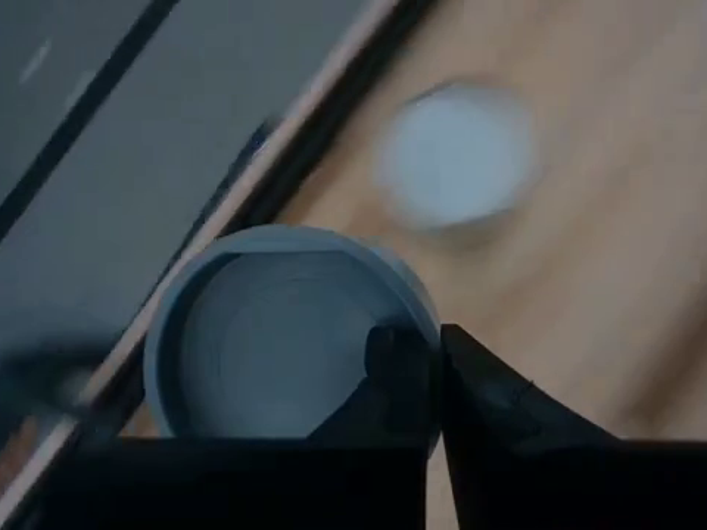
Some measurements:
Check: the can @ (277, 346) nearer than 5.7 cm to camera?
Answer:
no
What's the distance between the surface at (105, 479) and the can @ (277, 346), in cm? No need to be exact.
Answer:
approx 8 cm
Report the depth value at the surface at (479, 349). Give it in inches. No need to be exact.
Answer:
I'd estimate 3 in.
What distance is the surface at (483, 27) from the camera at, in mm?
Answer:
I'd estimate 320 mm.
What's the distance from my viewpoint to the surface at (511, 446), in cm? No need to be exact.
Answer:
Looks like 6 cm.
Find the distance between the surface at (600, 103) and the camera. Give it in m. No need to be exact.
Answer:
I'd say 0.30 m.
